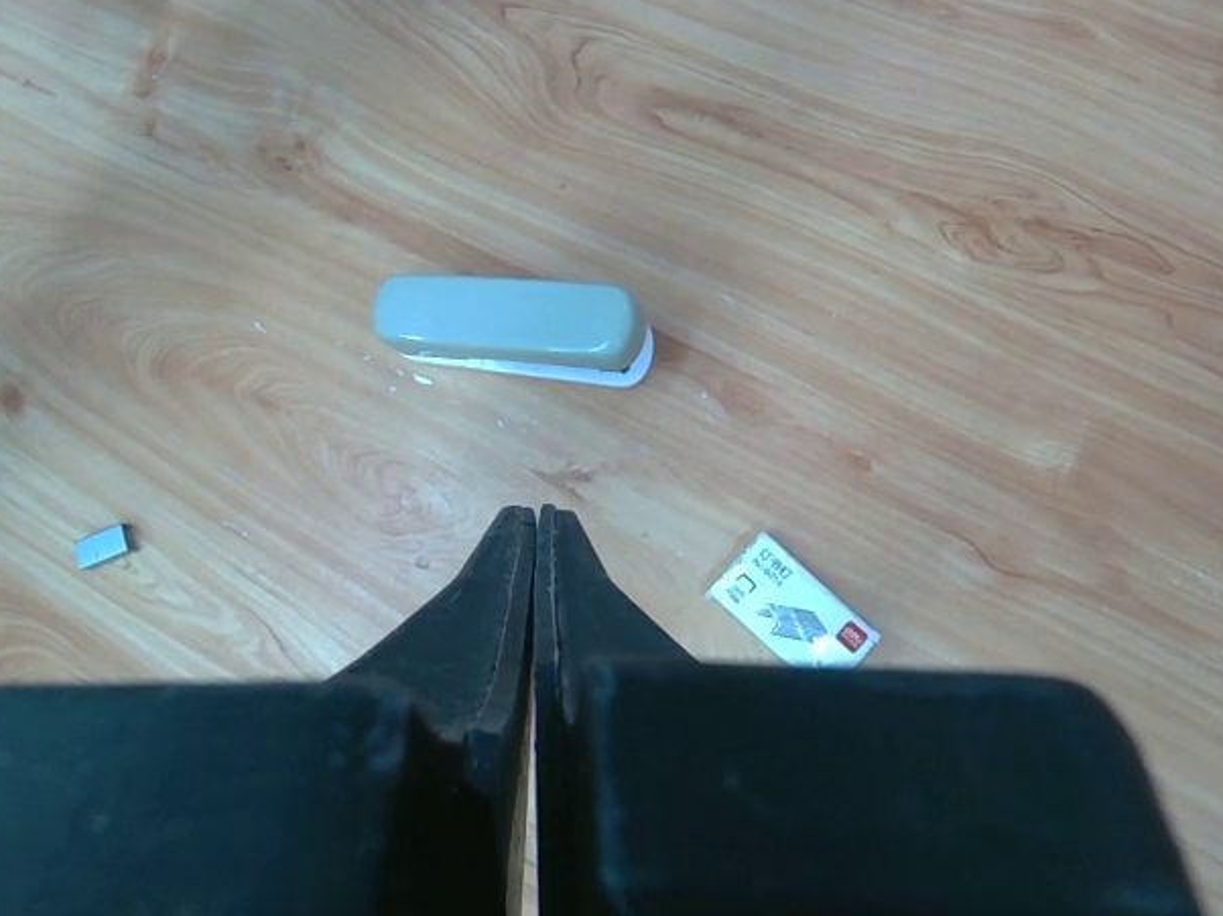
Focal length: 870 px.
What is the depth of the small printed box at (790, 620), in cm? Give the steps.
Actual size ≈ 2.9 cm
Edge pixels: (768, 645), (822, 584)
Size in pixels = √((822 − 768)² + (645 − 584)²) = 81 px
Depth = focal length × actual size ÷ size in pixels = 870 × 2.9 ÷ 81 = 31.1 cm
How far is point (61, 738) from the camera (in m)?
0.033
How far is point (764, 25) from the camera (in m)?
0.364
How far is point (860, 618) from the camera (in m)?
0.305
